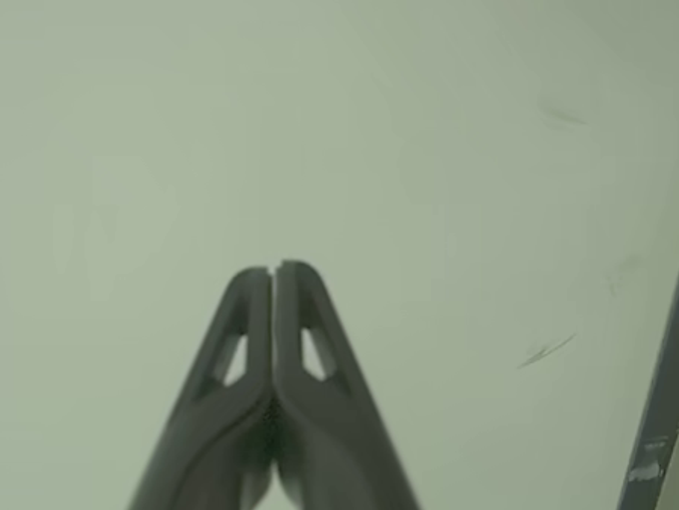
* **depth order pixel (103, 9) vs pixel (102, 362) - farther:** Pixel (102, 362)
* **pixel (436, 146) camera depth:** 59.3cm
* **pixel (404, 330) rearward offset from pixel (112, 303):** 9.8cm
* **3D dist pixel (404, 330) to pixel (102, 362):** 27.6cm
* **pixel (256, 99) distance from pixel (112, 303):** 21.0cm
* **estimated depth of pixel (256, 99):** 53.8cm
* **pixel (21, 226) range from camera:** 54.4cm
